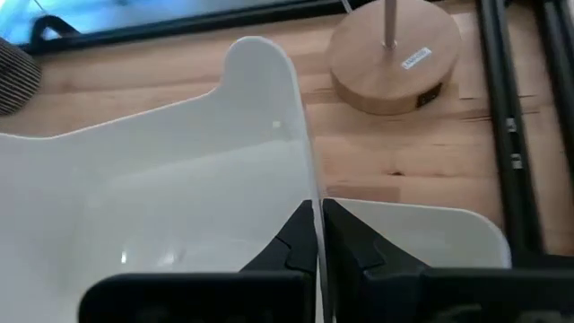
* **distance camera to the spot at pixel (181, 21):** 48.2 cm.
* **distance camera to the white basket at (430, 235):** 18.8 cm.
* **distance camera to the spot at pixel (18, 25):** 61.0 cm.
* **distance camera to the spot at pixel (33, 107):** 54.0 cm.
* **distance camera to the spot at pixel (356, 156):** 32.1 cm.
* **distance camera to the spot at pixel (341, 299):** 7.6 cm.
